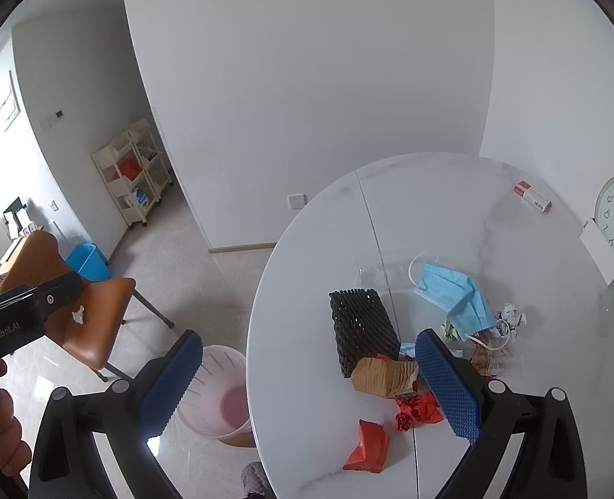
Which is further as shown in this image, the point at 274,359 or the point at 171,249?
the point at 171,249

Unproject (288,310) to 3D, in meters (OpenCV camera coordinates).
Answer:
(-0.031, 0.103, 0.424)

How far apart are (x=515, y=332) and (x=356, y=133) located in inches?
40.82

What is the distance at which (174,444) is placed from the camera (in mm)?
813

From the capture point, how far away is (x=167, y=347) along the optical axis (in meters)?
1.186

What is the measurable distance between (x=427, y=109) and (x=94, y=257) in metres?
2.284

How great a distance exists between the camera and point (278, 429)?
0.939 feet

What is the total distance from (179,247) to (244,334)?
0.924m

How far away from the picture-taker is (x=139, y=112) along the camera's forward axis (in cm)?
200.2

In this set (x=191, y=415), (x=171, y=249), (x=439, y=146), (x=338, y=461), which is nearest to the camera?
(x=338, y=461)

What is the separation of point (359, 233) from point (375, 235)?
3.4 cm

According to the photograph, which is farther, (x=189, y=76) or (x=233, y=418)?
(x=189, y=76)

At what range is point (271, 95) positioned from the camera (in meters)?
0.952

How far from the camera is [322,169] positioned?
1229mm

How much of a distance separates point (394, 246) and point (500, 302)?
245mm

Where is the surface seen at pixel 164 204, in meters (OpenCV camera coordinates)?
(-1.376, -0.445, 2.203)

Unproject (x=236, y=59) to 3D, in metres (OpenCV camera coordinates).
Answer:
(-0.291, -0.786, 0.820)

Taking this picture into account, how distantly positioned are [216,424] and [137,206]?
200.0 cm

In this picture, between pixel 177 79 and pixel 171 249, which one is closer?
pixel 177 79

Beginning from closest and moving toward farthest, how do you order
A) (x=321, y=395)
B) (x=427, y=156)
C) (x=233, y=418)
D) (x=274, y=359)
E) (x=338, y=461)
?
(x=338, y=461)
(x=321, y=395)
(x=274, y=359)
(x=233, y=418)
(x=427, y=156)

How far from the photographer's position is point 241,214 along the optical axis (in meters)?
1.435

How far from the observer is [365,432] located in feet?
0.844

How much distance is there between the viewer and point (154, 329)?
4.160 ft
